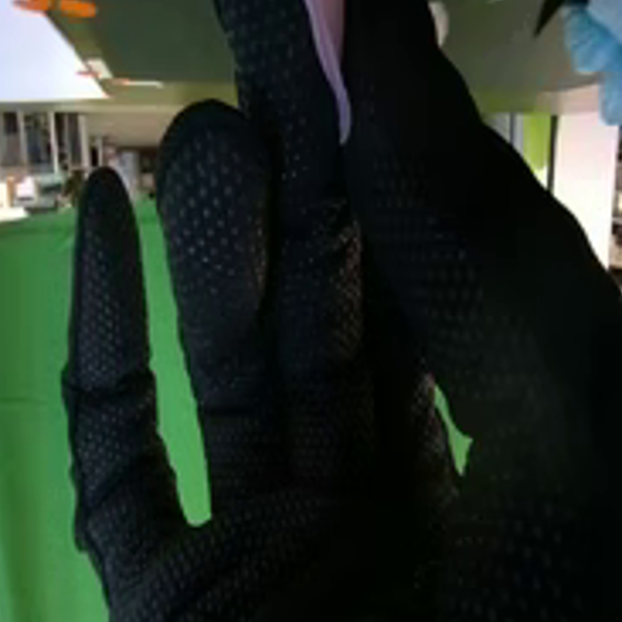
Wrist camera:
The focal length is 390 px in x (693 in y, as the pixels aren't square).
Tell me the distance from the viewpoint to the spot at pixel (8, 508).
0.814 meters.

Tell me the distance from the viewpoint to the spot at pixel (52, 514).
0.861 meters.

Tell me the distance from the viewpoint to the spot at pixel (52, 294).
0.806 meters.

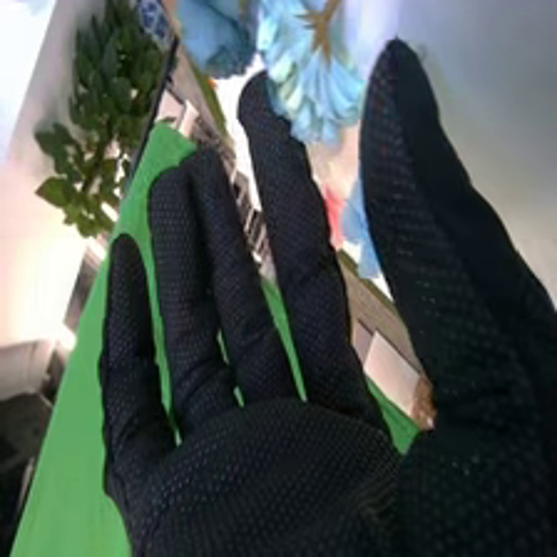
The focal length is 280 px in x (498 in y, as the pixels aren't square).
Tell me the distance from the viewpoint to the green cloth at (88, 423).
0.901 meters.

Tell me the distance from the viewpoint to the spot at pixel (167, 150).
0.834 meters.

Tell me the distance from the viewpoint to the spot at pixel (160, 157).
0.836 meters.

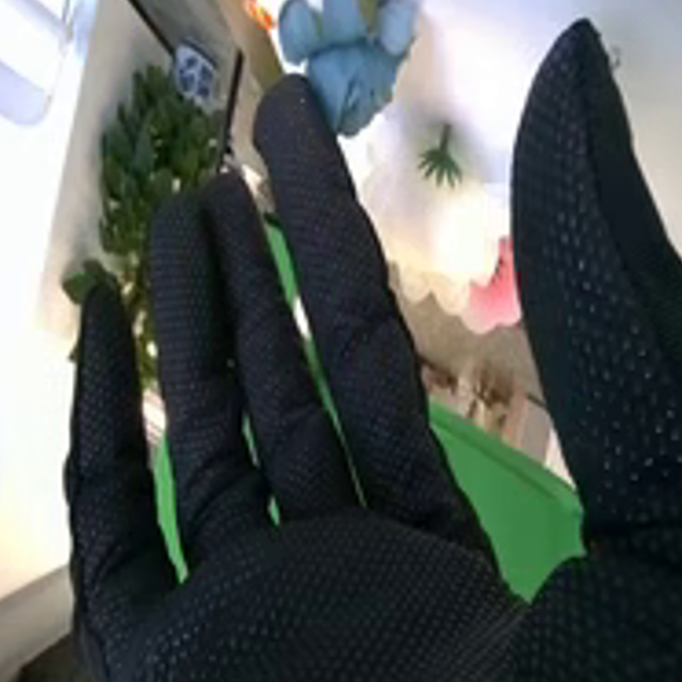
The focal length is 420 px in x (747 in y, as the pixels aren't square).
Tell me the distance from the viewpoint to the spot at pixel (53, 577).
2.923 meters.

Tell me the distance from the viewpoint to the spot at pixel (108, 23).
2.609 meters.

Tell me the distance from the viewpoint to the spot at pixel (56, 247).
2.557 meters.

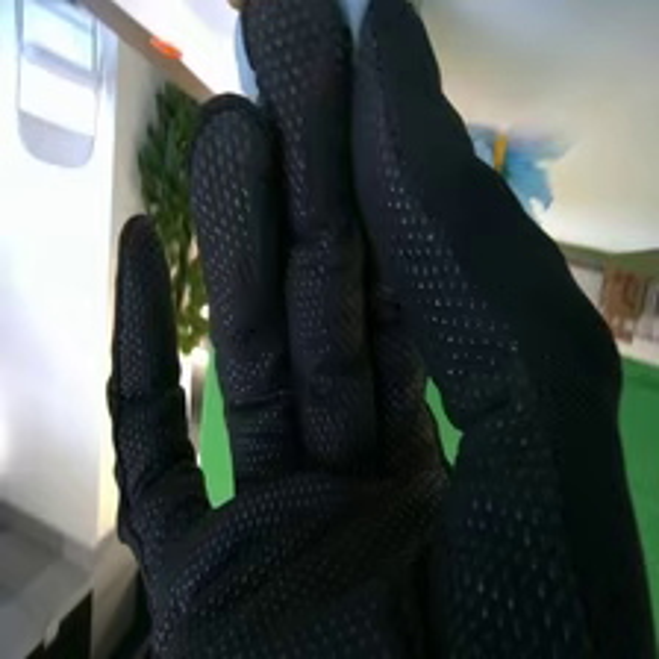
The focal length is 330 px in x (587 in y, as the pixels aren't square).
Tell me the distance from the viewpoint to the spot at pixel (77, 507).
2.727 meters.

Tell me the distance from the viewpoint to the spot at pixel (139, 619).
3.177 meters.

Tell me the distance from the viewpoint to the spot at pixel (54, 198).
2.535 meters.

